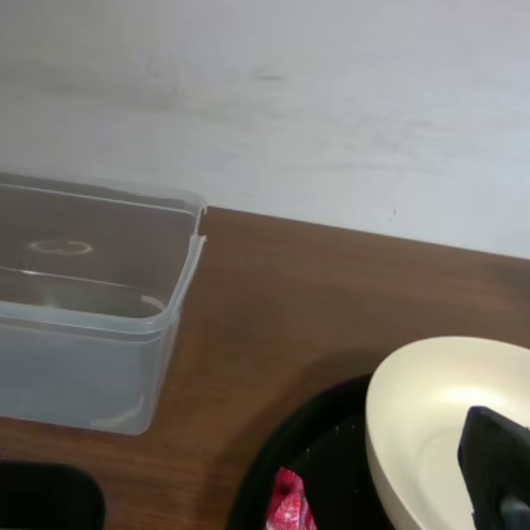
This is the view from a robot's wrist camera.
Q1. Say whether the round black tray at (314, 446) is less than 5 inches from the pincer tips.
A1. No.

